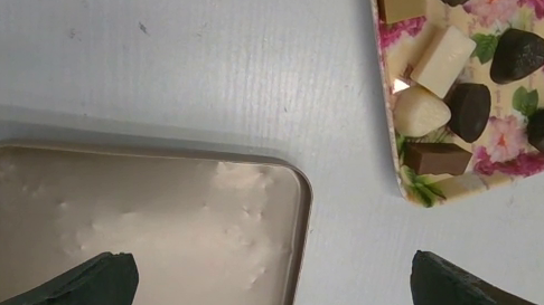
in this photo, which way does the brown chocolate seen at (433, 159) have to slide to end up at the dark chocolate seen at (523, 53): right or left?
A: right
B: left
A
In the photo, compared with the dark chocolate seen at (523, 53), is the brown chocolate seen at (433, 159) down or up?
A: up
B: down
B
